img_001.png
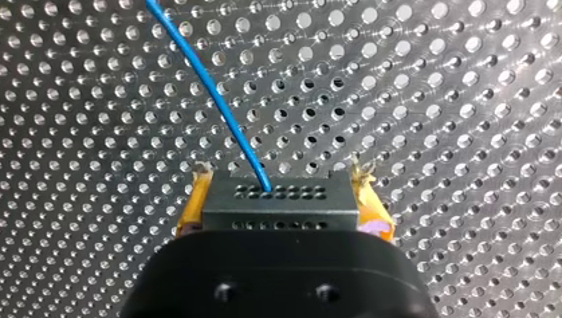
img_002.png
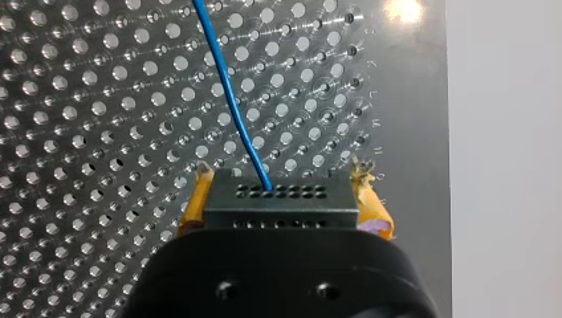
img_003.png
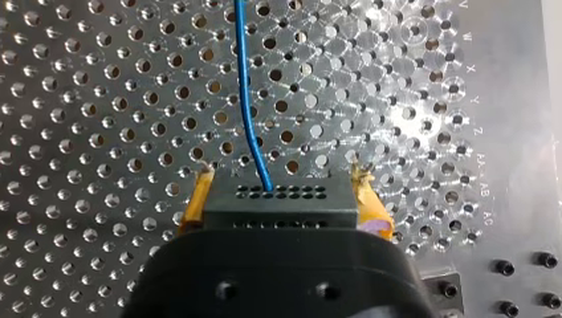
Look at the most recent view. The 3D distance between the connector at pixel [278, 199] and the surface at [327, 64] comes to 17.0 centimetres.
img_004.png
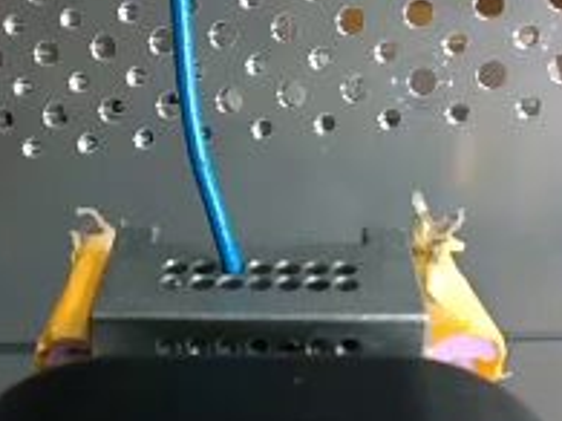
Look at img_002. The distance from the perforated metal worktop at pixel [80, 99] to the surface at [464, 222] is 33.2 centimetres.
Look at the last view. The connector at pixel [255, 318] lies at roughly 10.8 centimetres from the camera.
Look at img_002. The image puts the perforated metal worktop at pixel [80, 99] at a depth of 29.6 centimetres.
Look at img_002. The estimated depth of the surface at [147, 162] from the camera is 31.3 centimetres.
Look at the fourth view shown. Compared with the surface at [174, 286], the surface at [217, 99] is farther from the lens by 18.5 centimetres.
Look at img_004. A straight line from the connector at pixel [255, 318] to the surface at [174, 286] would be 1.3 centimetres long.
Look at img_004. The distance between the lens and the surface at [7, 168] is 31.9 centimetres.
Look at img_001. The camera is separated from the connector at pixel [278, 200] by 11.1 centimetres.
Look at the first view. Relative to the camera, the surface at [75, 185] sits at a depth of 33.2 centimetres.
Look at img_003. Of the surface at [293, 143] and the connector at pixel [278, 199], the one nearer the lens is the connector at pixel [278, 199].
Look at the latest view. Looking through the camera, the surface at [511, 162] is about 28.2 centimetres away.
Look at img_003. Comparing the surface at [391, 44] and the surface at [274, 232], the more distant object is the surface at [391, 44].
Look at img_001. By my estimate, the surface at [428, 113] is 25.9 centimetres from the camera.
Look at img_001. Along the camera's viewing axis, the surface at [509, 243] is 28.2 centimetres out.
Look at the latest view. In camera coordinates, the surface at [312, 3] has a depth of 28.7 centimetres.
